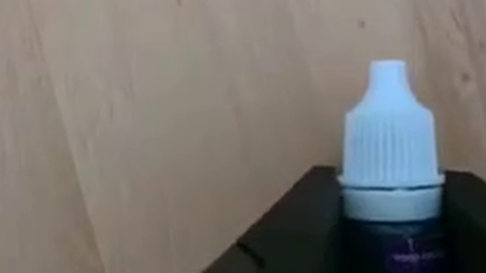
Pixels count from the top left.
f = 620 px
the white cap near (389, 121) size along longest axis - 2.0 centimeters
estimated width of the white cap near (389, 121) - 1.4 centimeters
